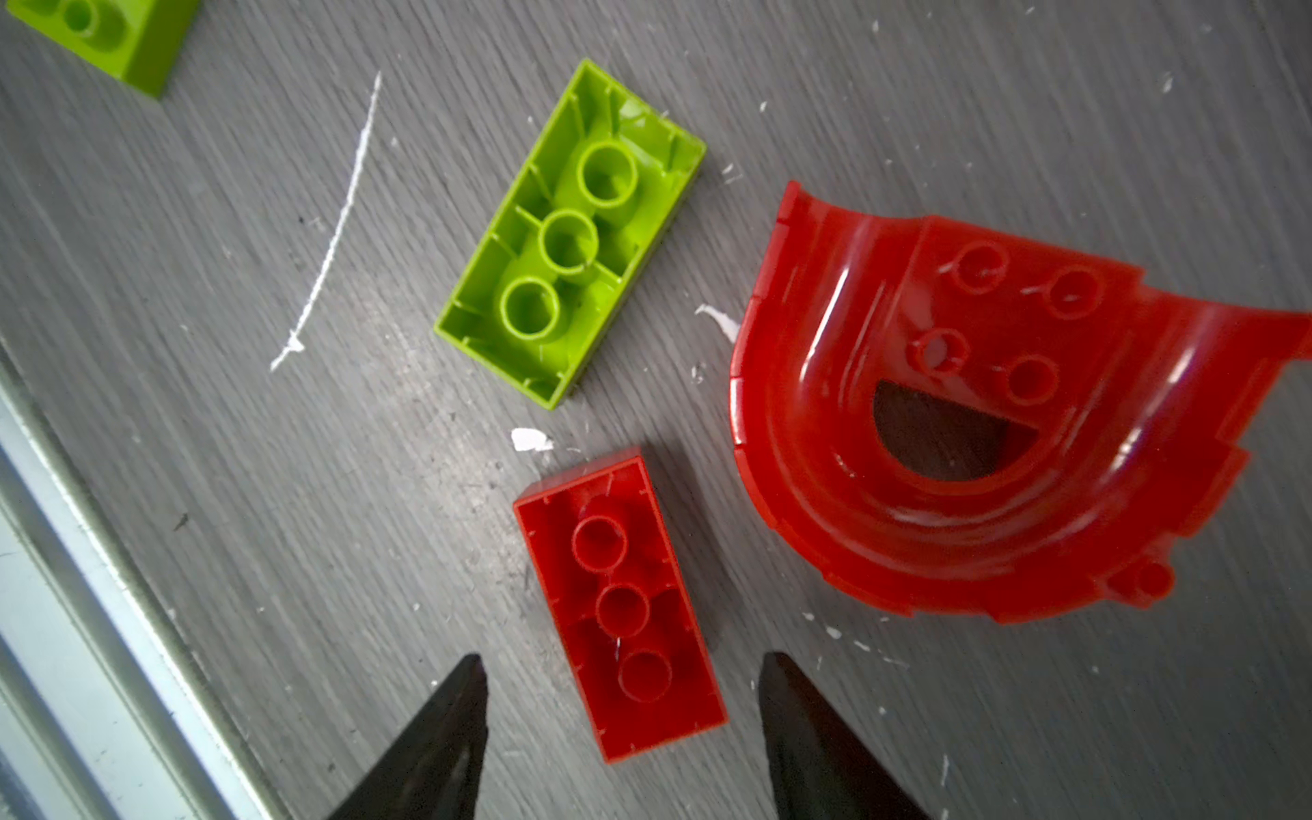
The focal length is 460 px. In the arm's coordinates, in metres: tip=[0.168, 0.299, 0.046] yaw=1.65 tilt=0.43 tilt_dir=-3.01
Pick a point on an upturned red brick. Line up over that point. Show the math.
Upturned red brick: at (625, 618)
Spot straight below the gripper: (639, 643)
Offset right in the picture ~ -0.004 m
Offset up in the picture ~ 0.005 m
Picture right, in the arm's axes = (cos(yaw), sin(yaw)) = (cos(1.65), sin(1.65)) = (-0.079, 0.997)
Picture up, in the arm's axes = (-sin(yaw), cos(yaw)) = (-0.997, -0.079)
Move = offset right * picture right + offset up * picture up = -0.004 * (-0.079, 0.997) + 0.005 * (-0.997, -0.079) = (-0.005, -0.004) m
Goal = tip + move = (0.168, 0.299) + (-0.005, -0.004) = (0.163, 0.295) m
Distance to move = sqrt((-0.005)**2 + (-0.004)**2) = 0.006 m
Lined up to begin with (within 0.02 m)? 0.006 < 0.02, so yes
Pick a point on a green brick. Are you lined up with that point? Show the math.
Green brick: at (567, 234)
Spot straight below the gripper: (639, 643)
Offset right in the picture ~ -0.017 m
Offset up in the picture ~ 0.088 m
Picture right, in the arm's axes = (cos(yaw), sin(yaw)) = (cos(1.65), sin(1.65)) = (-0.079, 0.997)
Picture up, in the arm's axes = (-sin(yaw), cos(yaw)) = (-0.997, -0.079)
Move = offset right * picture right + offset up * picture up = -0.017 * (-0.079, 0.997) + 0.088 * (-0.997, -0.079) = (-0.086, -0.024) m
Goal = tip + move = (0.168, 0.299) + (-0.086, -0.024) = (0.082, 0.275) m
Distance to move = sqrt((-0.086)**2 + (-0.024)**2) = 0.089 m
Lined up (within 0.02 m)? 0.089 >= 0.02, so no
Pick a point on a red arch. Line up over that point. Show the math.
Red arch: at (959, 426)
Spot straight below the gripper: (639, 643)
Offset right in the picture ~ 0.085 m
Offset up in the picture ~ 0.047 m
Picture right, in the arm's axes = (cos(yaw), sin(yaw)) = (cos(1.65), sin(1.65)) = (-0.079, 0.997)
Picture up, in the arm's axes = (-sin(yaw), cos(yaw)) = (-0.997, -0.079)
Move = offset right * picture right + offset up * picture up = 0.085 * (-0.079, 0.997) + 0.047 * (-0.997, -0.079) = (-0.054, 0.081) m
Goal = tip + move = (0.168, 0.299) + (-0.054, 0.081) = (0.114, 0.380) m
Distance to move = sqrt((-0.054)**2 + 0.081**2) = 0.097 m
Lined up to begin with (within 0.02 m)? 0.097 >= 0.02, so no
